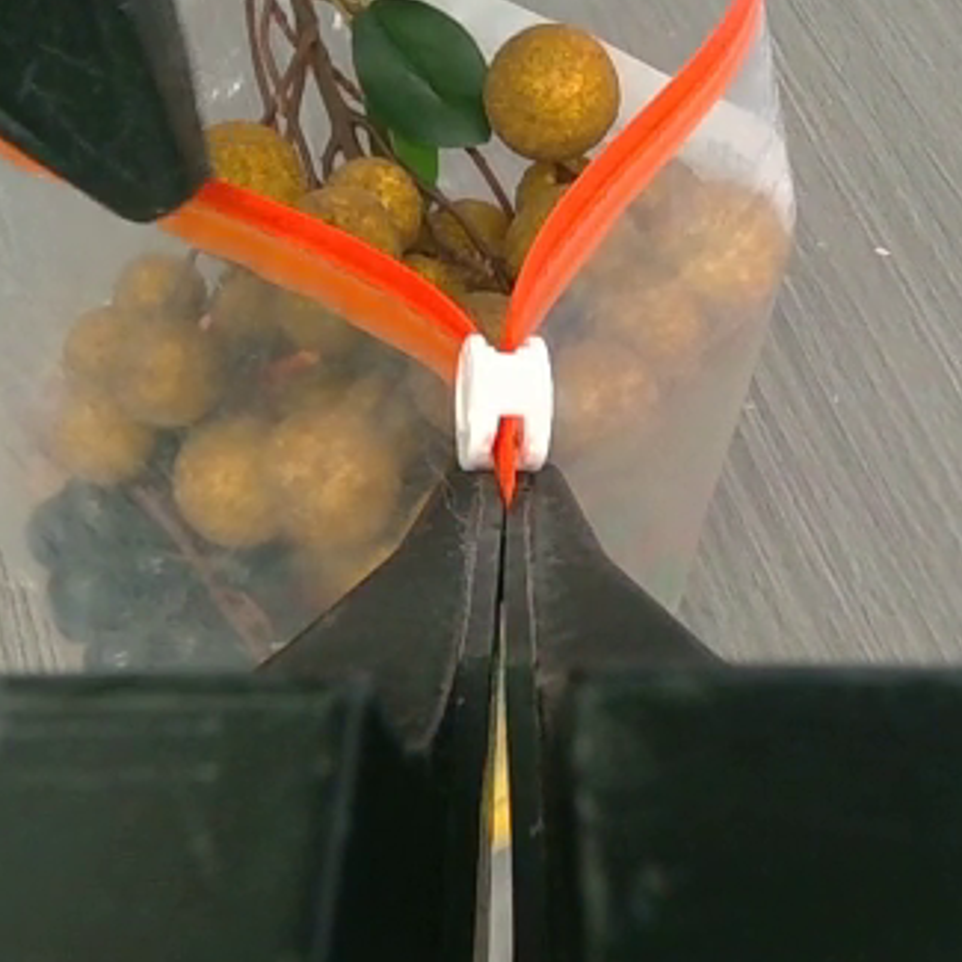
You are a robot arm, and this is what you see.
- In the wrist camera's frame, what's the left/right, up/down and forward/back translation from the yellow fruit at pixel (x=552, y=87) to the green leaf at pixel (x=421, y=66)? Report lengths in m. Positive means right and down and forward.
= (-0.027, -0.008, 0.016)
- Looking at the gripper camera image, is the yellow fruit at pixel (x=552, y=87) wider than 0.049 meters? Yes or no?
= No
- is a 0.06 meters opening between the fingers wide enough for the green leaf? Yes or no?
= Yes
